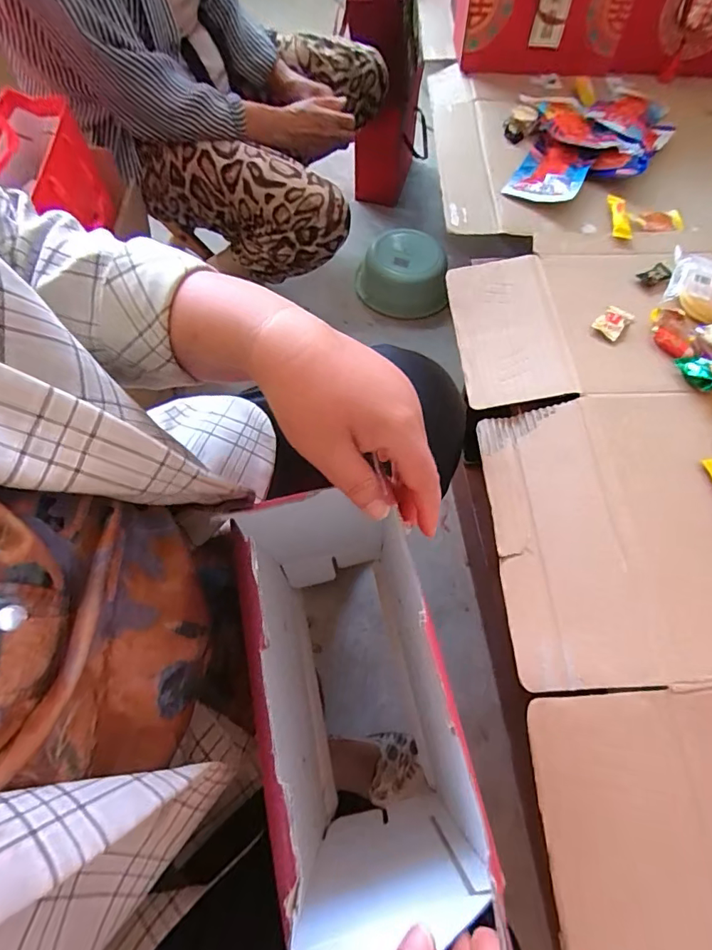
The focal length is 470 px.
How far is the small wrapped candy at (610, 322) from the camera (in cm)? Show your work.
Opposite edges: (622, 309), (601, 337)
Physical size ~ 4.1 cm
Apparent size = sqrt((622 - 601)**2 + (337 - 309)**2) = 35 px
Distance = focal length * physical size / apparent size = 470 * 4.1 / 35 = 55.1 cm
